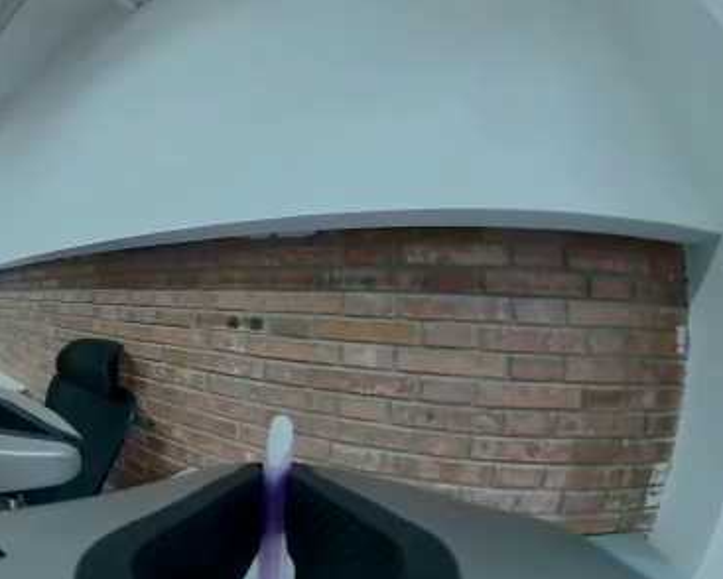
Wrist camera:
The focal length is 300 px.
sensor-to-pixel [458, 160] distance (mm) = 530
straight-line distance pixel [458, 160] to pixel [375, 308] (mm) = 331
pixel [375, 308]-pixel [424, 203] closer to camera = pixel [424, 203]
distance between pixel [22, 258] and pixel [337, 318] (mm) = 1490
camera depth of pixel [343, 38] (mm) = 613
closest to lens, pixel [361, 128] or pixel [22, 258] = pixel [361, 128]
